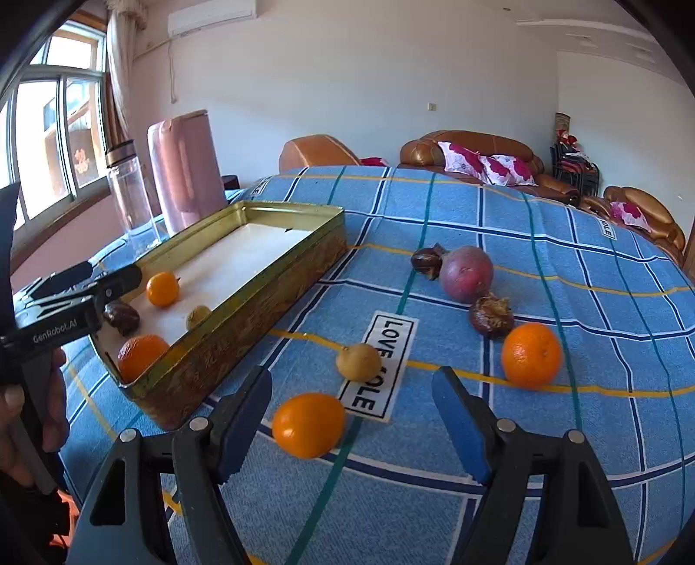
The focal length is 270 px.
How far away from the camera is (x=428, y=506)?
104 millimetres

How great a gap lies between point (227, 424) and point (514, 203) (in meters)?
0.42

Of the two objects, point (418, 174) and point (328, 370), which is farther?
point (418, 174)

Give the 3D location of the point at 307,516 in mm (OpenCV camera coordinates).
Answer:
(-23, 113, 103)

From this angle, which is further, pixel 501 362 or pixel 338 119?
pixel 338 119

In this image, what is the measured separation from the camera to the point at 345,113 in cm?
206.6

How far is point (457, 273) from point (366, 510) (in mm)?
186

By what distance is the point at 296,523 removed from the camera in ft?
0.33

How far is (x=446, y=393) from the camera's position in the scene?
0.09 m

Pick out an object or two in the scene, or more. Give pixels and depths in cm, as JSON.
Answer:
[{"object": "yellowish round fruit", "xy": [359, 362], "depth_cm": 16.4}, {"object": "gold-rimmed rectangular metal tray", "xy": [243, 330], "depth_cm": 19.0}, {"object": "purple round fruit", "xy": [466, 274], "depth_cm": 20.6}, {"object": "blue checked tablecloth", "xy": [547, 409], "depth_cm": 13.5}, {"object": "small round orange citrus fruit", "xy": [309, 425], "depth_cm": 12.1}]

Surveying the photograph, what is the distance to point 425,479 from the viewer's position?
116mm

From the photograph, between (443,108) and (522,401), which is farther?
(443,108)

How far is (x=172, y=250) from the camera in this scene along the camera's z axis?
0.29m

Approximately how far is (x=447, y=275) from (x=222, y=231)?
321mm

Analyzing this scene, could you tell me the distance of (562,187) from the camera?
2232 millimetres

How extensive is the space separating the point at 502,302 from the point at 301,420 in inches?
6.84

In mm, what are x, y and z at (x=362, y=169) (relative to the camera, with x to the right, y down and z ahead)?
(21, -221, 416)

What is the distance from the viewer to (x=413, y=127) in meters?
2.29
